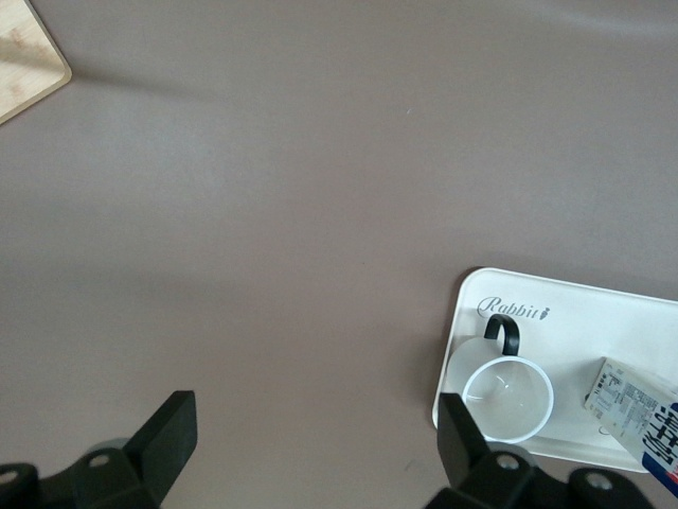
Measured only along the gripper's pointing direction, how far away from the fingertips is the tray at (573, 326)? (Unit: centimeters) 33.4 cm
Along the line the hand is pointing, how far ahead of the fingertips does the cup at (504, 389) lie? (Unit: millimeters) 336 mm
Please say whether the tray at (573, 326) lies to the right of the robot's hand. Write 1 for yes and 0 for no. 1
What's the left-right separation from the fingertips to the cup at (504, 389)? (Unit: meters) right 0.213 m
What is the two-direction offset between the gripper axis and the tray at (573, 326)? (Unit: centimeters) right 29.4 cm; down 5.0 cm
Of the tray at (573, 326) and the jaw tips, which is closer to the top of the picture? the tray at (573, 326)
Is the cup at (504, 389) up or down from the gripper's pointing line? down
